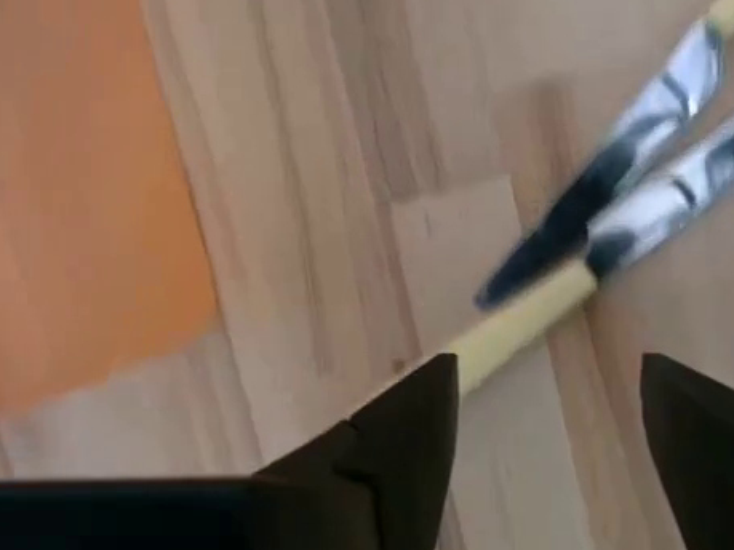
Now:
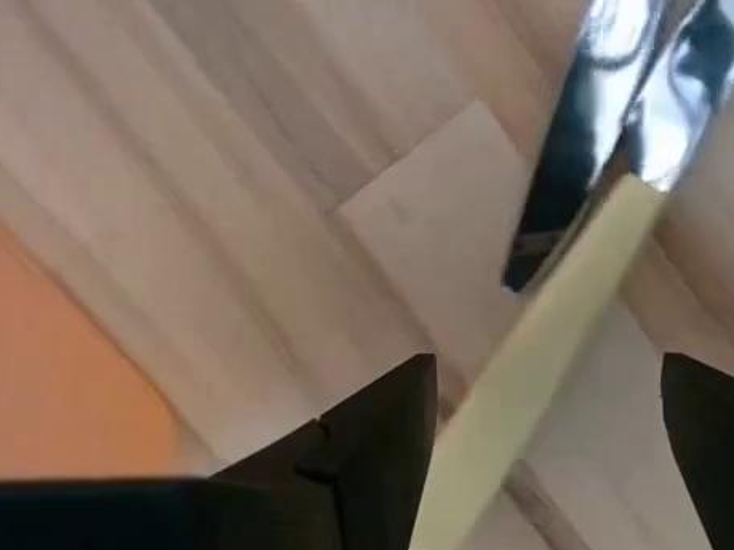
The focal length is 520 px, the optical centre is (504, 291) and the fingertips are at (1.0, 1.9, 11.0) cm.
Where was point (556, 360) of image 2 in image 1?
[485, 366]
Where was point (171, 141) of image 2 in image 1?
[305, 122]
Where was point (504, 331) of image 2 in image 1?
[458, 333]
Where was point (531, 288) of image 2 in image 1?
[489, 312]
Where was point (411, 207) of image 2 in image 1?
[437, 228]
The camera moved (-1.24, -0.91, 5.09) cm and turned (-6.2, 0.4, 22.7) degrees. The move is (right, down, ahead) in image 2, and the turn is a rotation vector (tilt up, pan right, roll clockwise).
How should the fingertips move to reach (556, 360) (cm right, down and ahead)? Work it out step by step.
Match in image 1: (485, 366)
Lens distortion: small
Corrected for the turn = (485, 366) rotated by (6.2, -0.4, -22.7) degrees = (501, 313)
Shift in x = 501 − 556 = -55 px
Pixels from centre = 501 − 504 = -3 px
Depth = (focal length × move right − pixels from centre × move ahead) / shift = (520 × (-1.24) − (-3) × 5.09) / (-55) = (-644.8 − (-15.27)) / (-55) = -629.53 / (-55) = 11.4 cm
Right of the camera = (x − centre x) × depth / focal length = (556 − 504) × 11.4 / 520 = 1.1 cm
Down from the camera = (y − centre y) × depth / focal length = (360 − 291) × 11.4 / 520 = 1.5 cm
Offset = (right, down, depth) − fingertips = (1.1, 1.5, 11.4) − (1.0, 1.9, 11.0) = (0.1, -0.4, 0.4) cm
If I closed now, would that point be between the fingertips? maybe
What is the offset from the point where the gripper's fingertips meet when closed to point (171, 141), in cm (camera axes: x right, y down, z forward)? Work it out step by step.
Match in image 1: (305, 122)
Lens distortion: small
Corrected for the turn = (305, 122) rotated by (6.2, -0.4, -22.7) degrees = (231, 154)
Shift in x = 231 − 171 = 60 px
Pixels from centre = 231 − 504 = -273 px
Depth = (focal length × move right − pixels from centre × move ahead) / shift = (520 × (-1.24) − (-273) × 5.09) / 60 = (-644.8 − (-1389.57)) / 60 = 744.77 / 60 = 12.4 cm
Right of the camera = (x − centre x) × depth / focal length = (171 − 504) × 12.4 / 520 = -7.9 cm
Down from the camera = (y − centre y) × depth / focal length = (141 − 291) × 12.4 / 520 = -3.6 cm
Offset = (right, down, depth) − fingertips = (-7.9, -3.6, 12.4) − (1.0, 1.9, 11.0) = (-8.9, -5.5, 1.4) cm
If I closed now, would that point be between the fingertips? no
